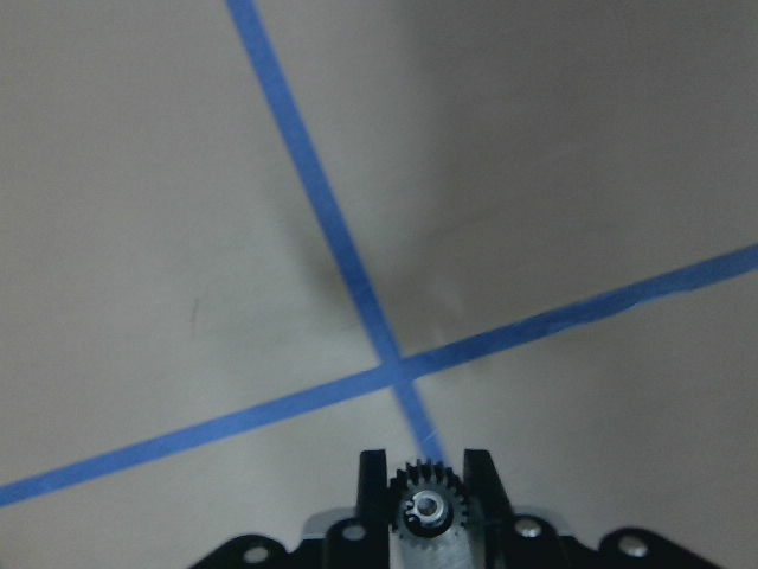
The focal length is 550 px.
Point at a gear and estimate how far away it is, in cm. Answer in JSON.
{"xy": [428, 494], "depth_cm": 14.9}
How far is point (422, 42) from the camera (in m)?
0.205
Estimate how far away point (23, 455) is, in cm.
24.7
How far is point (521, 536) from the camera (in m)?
0.110
